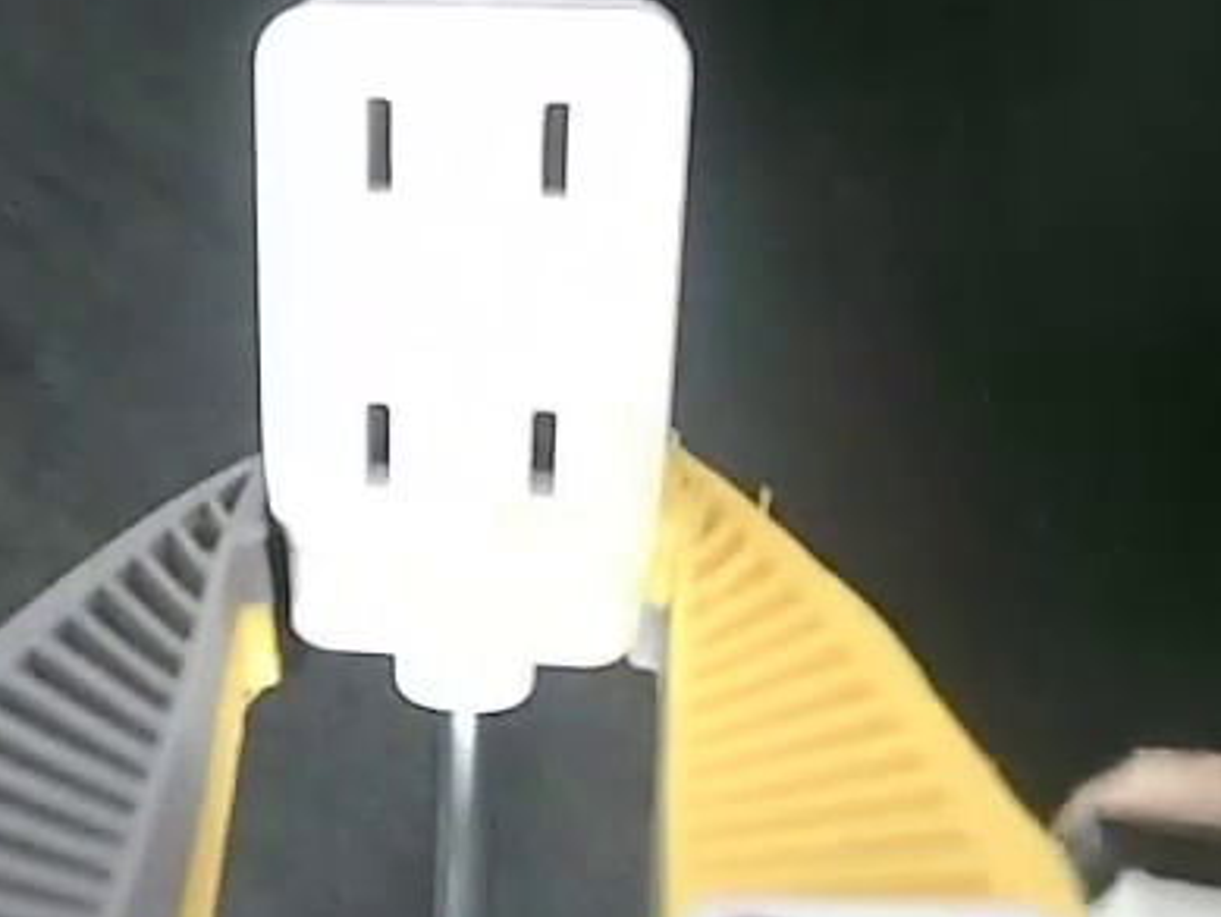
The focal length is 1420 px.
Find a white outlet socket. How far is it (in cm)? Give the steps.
Position in the image: (475, 353)
Endpoints: (262, 353), (673, 353)
Apparent size = 673 - 262 = 411 px
Real size ≈ 3.3 cm
Distance = focal length × real size / apparent size = 1420 × 3.3 / 411 = 11.4 cm
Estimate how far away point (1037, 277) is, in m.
0.157
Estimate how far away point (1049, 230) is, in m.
0.156
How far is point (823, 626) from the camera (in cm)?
10.2
